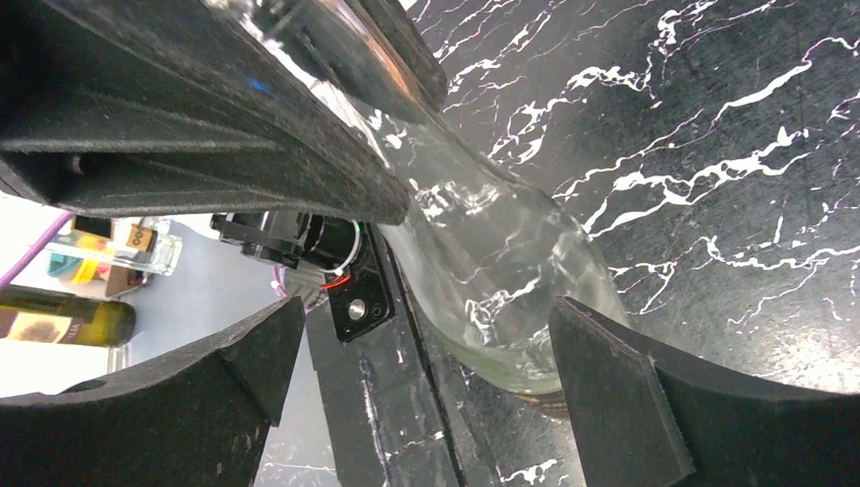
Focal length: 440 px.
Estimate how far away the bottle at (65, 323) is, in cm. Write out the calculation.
True span ≈ 7.1 cm
Edges: (64, 343), (68, 294)
Span in the image = √((68 - 64)² + (343 - 294)²) = 49 px
Distance = focal length × true span / span in the image = 440 × 7.1 / 49 = 63.8 cm
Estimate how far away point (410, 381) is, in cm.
38.7
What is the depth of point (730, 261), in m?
0.278
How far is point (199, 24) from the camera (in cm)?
6.7
